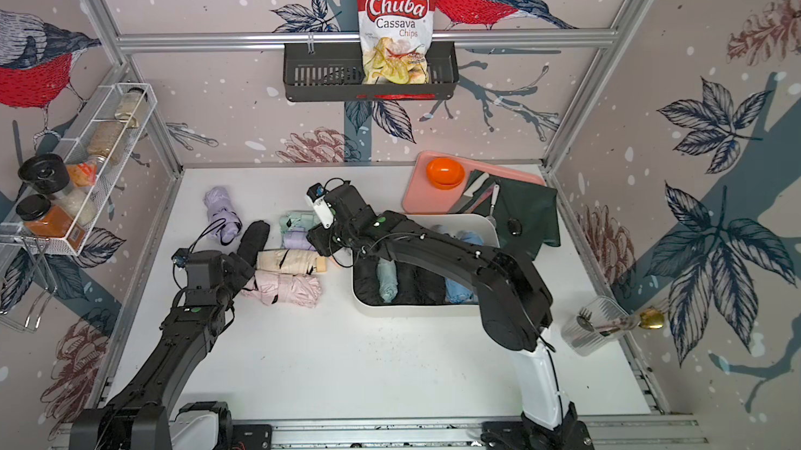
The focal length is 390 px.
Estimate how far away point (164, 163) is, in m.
1.231
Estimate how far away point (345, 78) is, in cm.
106.9
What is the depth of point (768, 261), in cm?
63.7
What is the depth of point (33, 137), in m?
0.736
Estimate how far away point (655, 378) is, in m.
0.873
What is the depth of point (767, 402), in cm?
65.7
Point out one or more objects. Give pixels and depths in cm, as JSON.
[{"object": "black umbrella in box", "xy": [365, 270], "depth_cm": 92.6}, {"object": "pale teal folded umbrella", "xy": [389, 284], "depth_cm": 89.6}, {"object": "black crumpled umbrella front", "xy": [430, 284], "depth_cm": 91.1}, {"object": "pink folded umbrella", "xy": [272, 288], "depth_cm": 90.8}, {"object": "black folded umbrella", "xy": [410, 277], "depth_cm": 92.4}, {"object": "pink plastic tray", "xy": [436, 181], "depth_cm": 112.8}]
